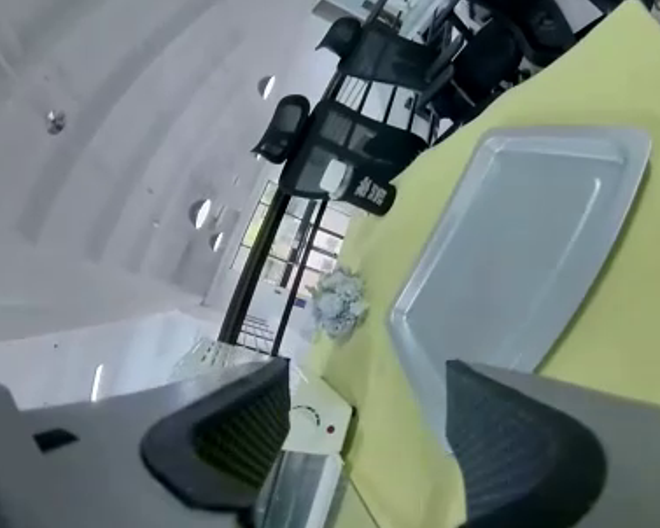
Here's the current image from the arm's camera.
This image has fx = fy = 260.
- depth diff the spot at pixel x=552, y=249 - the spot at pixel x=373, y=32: -0.914 metres
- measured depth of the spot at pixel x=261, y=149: 0.958 metres
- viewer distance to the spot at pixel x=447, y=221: 0.318 metres
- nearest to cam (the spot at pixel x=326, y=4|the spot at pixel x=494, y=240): the spot at pixel x=494, y=240
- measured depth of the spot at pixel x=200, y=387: 0.071 metres
